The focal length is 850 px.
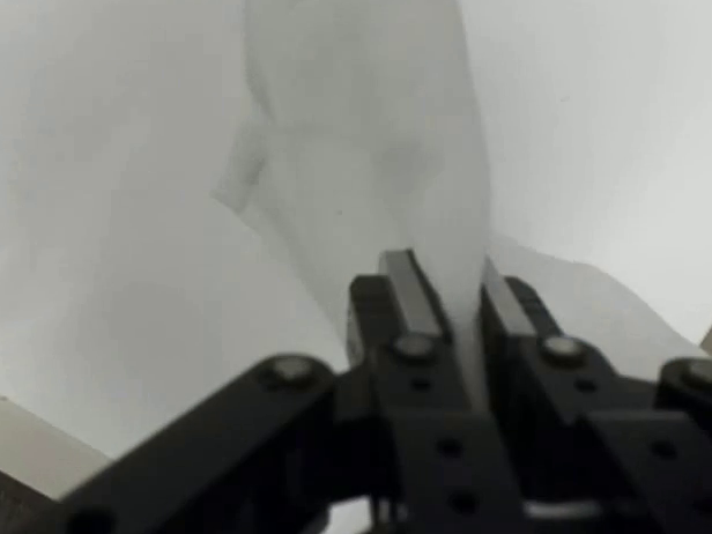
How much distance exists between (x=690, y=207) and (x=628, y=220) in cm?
3.1

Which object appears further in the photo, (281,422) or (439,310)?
(439,310)

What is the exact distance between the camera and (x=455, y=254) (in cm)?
16.0

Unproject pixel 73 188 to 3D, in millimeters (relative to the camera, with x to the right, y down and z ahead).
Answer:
(-137, -38, 398)

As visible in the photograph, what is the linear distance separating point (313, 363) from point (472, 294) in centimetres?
4.6

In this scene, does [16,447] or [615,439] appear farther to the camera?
[16,447]

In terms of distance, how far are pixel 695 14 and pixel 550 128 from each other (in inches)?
3.12

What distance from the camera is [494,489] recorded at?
0.312 ft

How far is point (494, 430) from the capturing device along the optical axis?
0.105 meters

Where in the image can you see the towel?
[364,45]

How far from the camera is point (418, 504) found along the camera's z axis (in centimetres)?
9.2

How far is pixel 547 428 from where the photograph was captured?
4.93 inches

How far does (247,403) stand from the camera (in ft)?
0.371

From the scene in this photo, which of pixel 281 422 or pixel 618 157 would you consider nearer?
pixel 281 422

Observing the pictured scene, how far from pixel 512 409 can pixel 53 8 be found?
11.75 inches

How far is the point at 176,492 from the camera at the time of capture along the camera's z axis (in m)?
0.096

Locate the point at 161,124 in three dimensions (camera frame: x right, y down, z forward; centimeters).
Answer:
(-9.1, -6.7, 38.6)

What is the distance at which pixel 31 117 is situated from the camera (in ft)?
1.241
